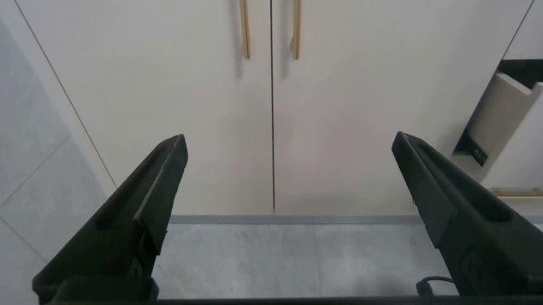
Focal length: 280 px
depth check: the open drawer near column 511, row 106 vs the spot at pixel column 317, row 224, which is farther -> Of the open drawer near column 511, row 106 and the spot at pixel column 317, row 224, the camera is farther from the spot at pixel column 317, row 224.
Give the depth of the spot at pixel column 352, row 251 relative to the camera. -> The spot at pixel column 352, row 251 has a depth from the camera of 0.803 meters.
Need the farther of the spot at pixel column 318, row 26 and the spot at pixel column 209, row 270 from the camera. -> Given the spot at pixel column 318, row 26 and the spot at pixel column 209, row 270, the farther one from the lens is the spot at pixel column 209, row 270.
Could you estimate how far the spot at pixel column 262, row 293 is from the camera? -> The distance from the camera to the spot at pixel column 262, row 293 comes out to 0.719 meters.
